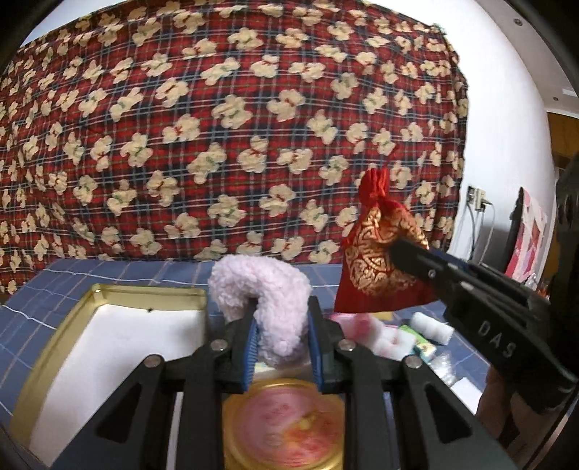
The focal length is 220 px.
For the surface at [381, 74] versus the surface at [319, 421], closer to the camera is the surface at [319, 421].
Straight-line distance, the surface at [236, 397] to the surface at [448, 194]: seventy-four centimetres.
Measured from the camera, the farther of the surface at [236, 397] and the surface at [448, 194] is the surface at [448, 194].
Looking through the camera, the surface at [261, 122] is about thirty-nine centimetres away.
